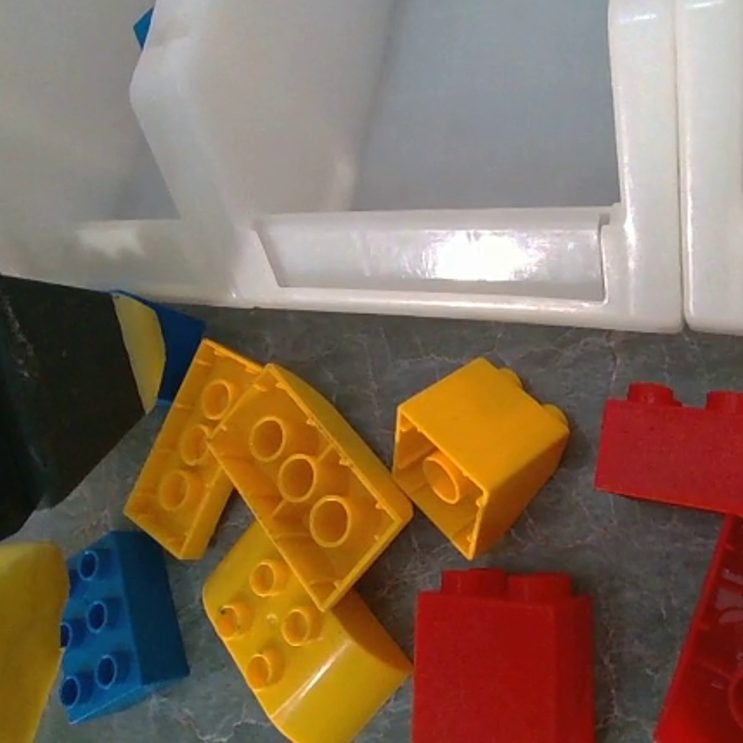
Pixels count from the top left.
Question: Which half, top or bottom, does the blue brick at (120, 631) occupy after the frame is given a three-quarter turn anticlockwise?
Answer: Top

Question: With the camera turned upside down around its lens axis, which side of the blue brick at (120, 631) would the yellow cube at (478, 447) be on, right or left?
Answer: Left

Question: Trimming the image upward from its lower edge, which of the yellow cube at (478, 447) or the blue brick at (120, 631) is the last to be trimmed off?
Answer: The yellow cube

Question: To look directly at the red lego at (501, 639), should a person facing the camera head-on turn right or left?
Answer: Left

